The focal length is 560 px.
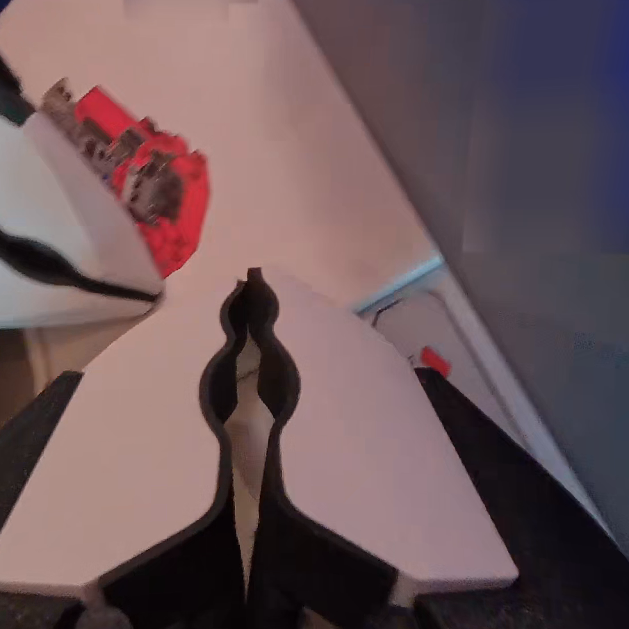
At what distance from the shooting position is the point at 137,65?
0.19m

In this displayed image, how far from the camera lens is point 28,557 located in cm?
6.3

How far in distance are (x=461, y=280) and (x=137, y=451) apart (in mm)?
84

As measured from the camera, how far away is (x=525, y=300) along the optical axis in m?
0.13

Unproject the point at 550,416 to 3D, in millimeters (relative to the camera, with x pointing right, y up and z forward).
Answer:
(47, -20, 118)

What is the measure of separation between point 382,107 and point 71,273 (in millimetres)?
93

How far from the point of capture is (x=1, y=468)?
0.239 feet

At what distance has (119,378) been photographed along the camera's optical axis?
0.09 m

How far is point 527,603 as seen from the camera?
64mm

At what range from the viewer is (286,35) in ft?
0.55

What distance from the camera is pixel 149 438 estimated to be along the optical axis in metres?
0.08

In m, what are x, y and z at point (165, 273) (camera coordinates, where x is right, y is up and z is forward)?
(-0.045, 0.012, 0.163)

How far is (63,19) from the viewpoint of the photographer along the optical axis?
210 mm

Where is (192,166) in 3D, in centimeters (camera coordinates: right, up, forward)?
(-3.8, 4.6, 16.9)
